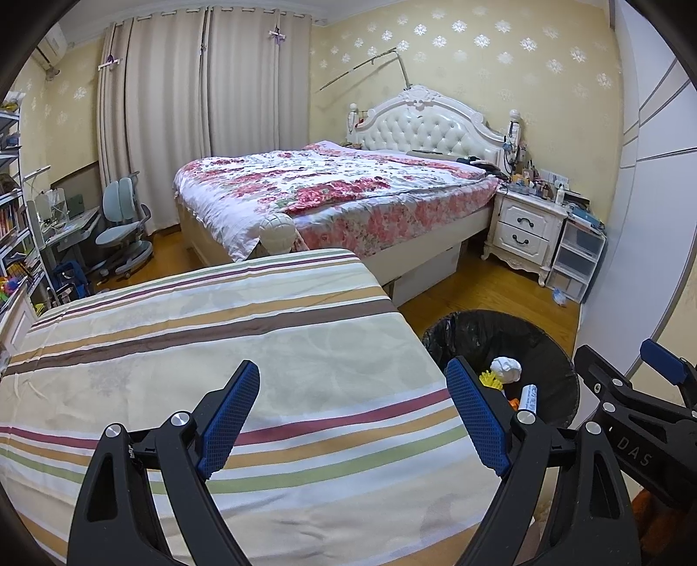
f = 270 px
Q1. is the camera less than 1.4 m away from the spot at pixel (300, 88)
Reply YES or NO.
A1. NO.

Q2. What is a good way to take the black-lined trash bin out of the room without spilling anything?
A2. Keep it upright and grip it by opposite sides of the rim, along with the liner.

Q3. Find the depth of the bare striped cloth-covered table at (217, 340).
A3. 0.275 m.

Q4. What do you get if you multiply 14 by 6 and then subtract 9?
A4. You get 75, because 14 times 6 is 84 and 84 minus 9 is 75.

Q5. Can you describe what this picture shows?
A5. A bedroom seen past black gripper jaws with blue pads, with a striped cloth and a lined trash bin in front, and a floral-covered bed, a nightstand, a desk area and long curtains behind.

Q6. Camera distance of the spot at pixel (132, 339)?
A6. 0.261 m.

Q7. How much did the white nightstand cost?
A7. The photo can't tell us that.

